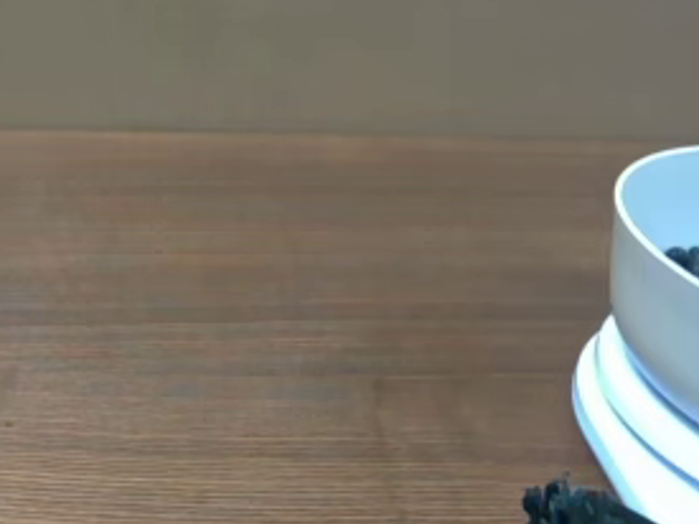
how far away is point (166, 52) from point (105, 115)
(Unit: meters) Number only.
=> 0.067
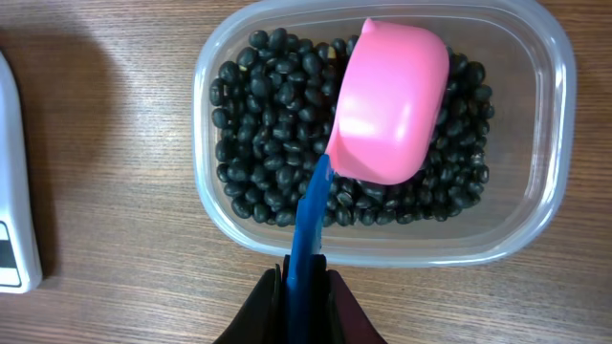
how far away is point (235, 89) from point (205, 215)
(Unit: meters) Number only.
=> 0.116
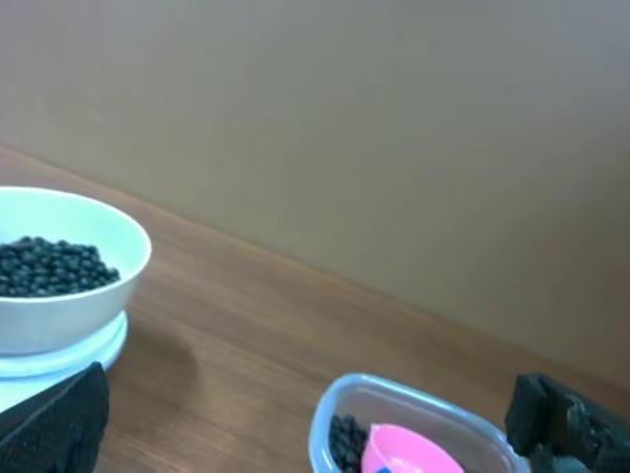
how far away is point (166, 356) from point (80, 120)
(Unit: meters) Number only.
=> 0.443
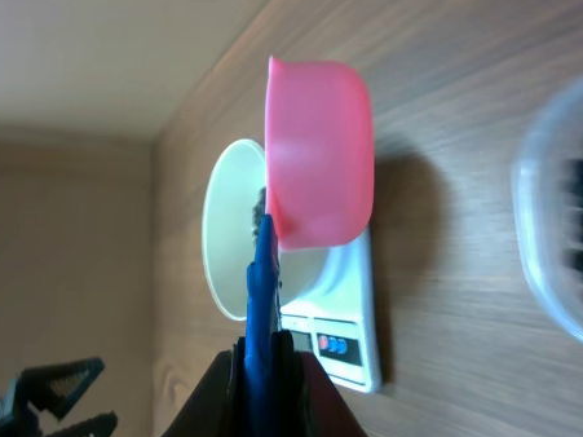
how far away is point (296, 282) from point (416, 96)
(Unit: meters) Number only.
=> 0.181
